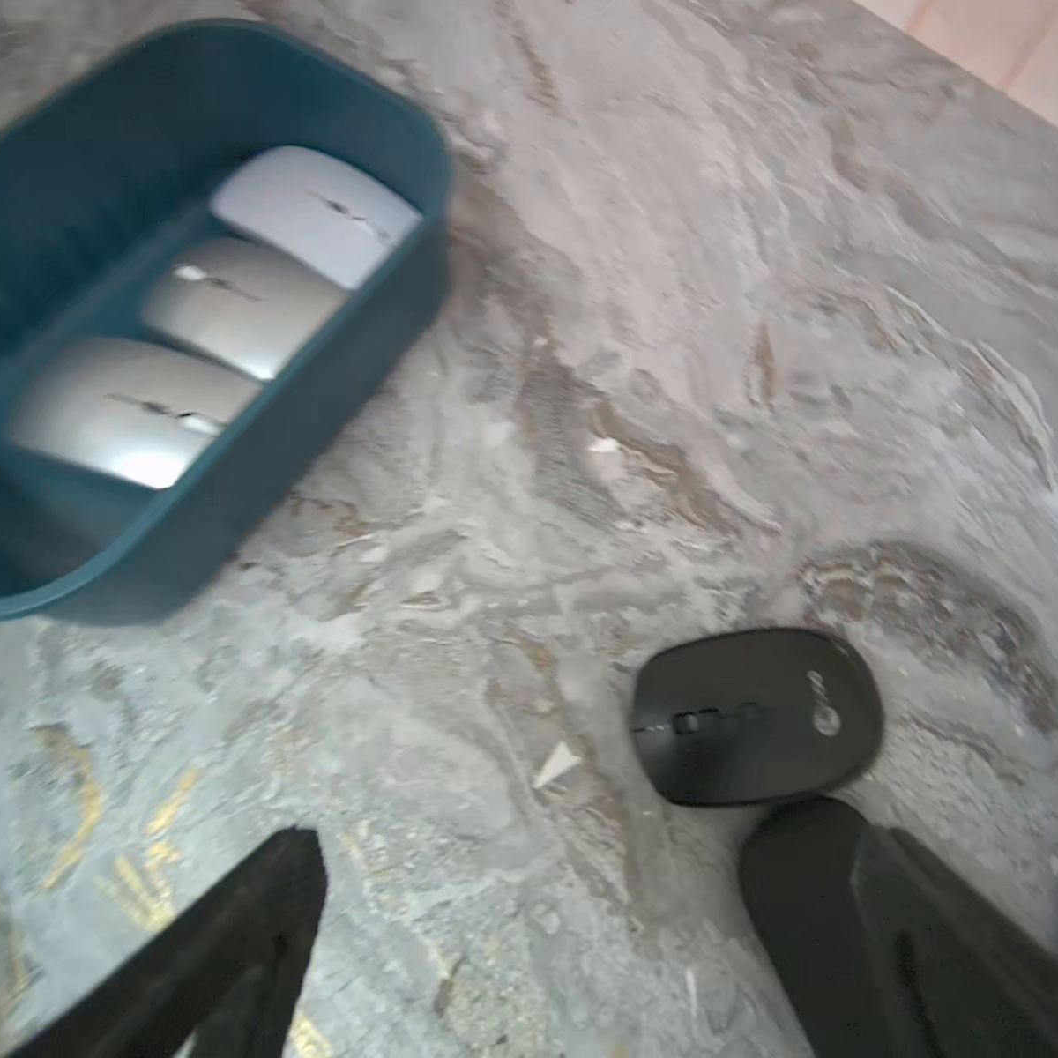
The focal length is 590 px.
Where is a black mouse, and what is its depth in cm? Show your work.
Location: (755, 714)
Edges: (631, 728), (881, 703)
Size in the image = √((881 − 631)² + (728 − 703)²) = 251 px
Real size ≈ 9.3 cm
Distance = focal length × real size / size in the image = 590 × 9.3 / 251 = 21.9 cm
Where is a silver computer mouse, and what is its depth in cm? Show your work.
Location: (237, 302)
Edges: (214, 358), (272, 249)
Size in the image = √((272 − 214)² + (358 − 249)²) = 123 px
Real size ≈ 5.6 cm
Distance = focal length × real size / size in the image = 590 × 5.6 / 123 = 26.9 cm
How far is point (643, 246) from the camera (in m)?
0.32
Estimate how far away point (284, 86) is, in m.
0.29
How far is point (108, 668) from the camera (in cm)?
23.0
